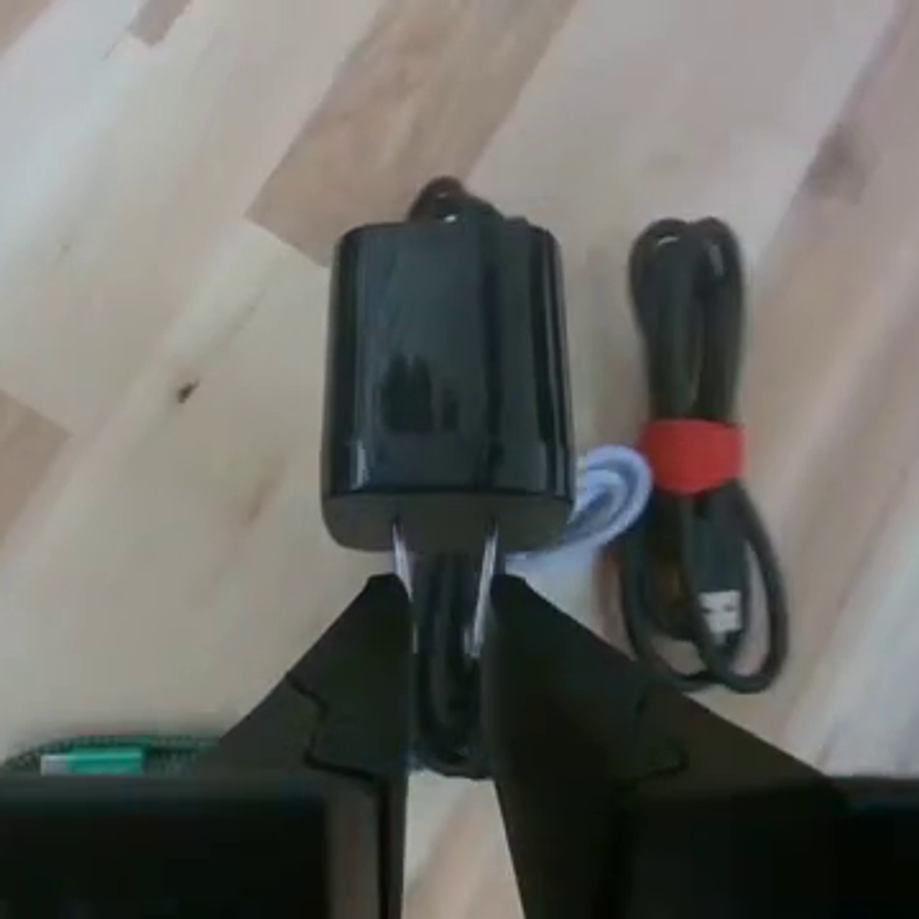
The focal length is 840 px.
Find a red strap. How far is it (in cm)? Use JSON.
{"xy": [687, 445], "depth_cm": 21.7}
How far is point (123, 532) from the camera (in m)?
0.217
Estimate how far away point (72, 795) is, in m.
0.036
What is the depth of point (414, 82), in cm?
23.6
